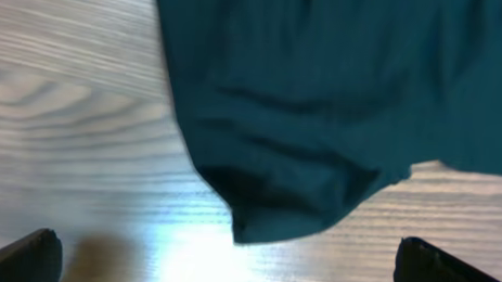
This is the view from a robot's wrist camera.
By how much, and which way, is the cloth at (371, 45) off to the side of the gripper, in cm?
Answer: Maybe 10.2 cm to the right.
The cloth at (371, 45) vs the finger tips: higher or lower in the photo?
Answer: In the photo, the cloth at (371, 45) appears higher than the finger tips.
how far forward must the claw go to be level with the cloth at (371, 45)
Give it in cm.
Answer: Approximately 18.4 cm.
